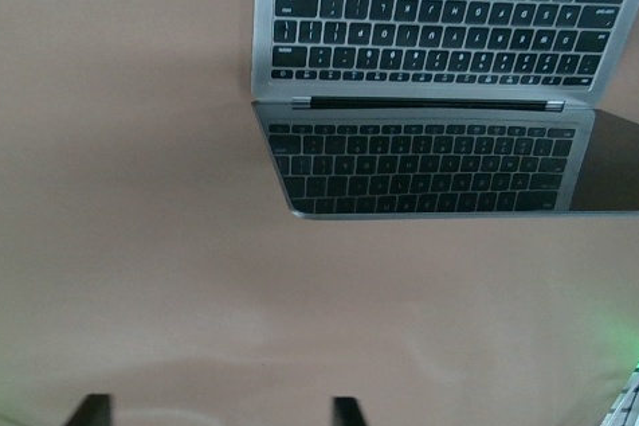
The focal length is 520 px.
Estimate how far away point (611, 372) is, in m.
0.65
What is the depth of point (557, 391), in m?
0.65
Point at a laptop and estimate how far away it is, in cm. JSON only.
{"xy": [440, 32], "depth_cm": 39.7}
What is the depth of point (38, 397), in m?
0.56
